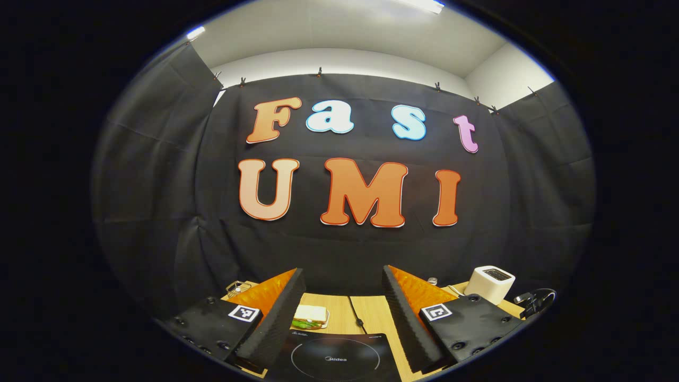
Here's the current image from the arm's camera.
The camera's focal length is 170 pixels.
Along the camera's viewing axis, point (253, 147) is 0.731 m out.
Relative to the camera, point (462, 265) sits at a depth of 0.626 m.
Point (462, 265) and point (316, 283) are 0.747 m apart.
In camera coordinates, point (316, 283) has a depth of 0.669 m.
The estimated depth of point (301, 196) from the camera is 0.697 m.
